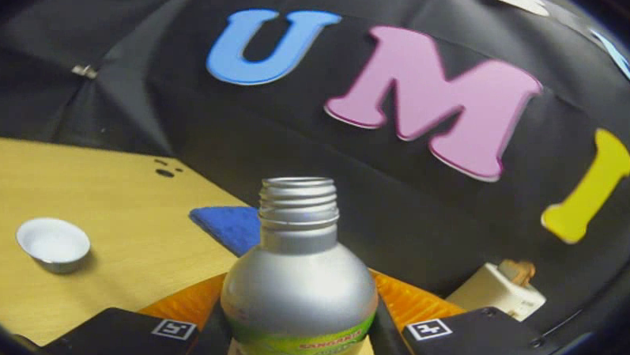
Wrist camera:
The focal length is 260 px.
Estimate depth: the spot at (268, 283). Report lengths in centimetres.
7.6 centimetres.
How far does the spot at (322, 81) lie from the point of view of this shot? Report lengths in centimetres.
Roughly 48.2 centimetres.
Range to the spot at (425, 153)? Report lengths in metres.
The depth is 0.441 metres.
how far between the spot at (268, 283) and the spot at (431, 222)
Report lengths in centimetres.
It's about 46.0 centimetres.
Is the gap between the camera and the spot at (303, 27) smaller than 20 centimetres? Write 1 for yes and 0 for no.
0
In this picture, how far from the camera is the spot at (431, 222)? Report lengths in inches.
Somewhere near 18.0 inches.
